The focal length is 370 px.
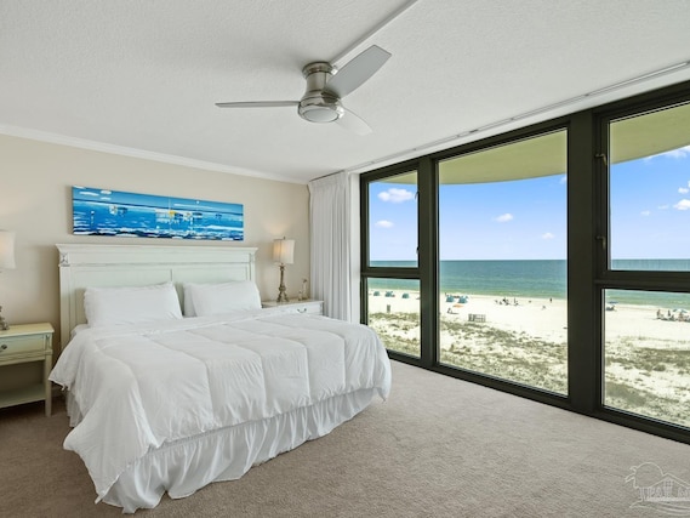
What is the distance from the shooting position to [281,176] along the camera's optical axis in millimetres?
5156

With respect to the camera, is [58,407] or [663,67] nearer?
[663,67]

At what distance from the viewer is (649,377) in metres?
2.92

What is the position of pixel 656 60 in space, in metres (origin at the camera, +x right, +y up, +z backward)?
(1.89, 1.21, -2.35)

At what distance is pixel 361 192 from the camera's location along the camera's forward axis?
16.9ft

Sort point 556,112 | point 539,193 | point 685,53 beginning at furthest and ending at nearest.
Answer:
point 539,193, point 556,112, point 685,53

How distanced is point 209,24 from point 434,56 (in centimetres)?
127

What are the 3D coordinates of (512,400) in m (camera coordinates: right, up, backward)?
(1.48, -1.26, -3.36)

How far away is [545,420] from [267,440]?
2137 millimetres

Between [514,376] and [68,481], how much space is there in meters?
3.66

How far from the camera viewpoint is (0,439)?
2.53m

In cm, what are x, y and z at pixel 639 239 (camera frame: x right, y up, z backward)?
(222, 15, -291)

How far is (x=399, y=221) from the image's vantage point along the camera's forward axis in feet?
15.7

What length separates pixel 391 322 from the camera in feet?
16.3

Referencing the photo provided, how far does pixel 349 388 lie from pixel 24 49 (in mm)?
2934

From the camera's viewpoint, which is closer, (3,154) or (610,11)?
(610,11)

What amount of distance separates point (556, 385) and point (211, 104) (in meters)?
3.78

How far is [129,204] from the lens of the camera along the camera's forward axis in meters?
3.83

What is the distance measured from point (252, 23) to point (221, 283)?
3.02 metres

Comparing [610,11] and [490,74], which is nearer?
[610,11]

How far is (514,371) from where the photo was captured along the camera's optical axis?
12.4ft

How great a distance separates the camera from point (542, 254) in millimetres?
3553

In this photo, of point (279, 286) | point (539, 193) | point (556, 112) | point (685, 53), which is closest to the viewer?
point (685, 53)
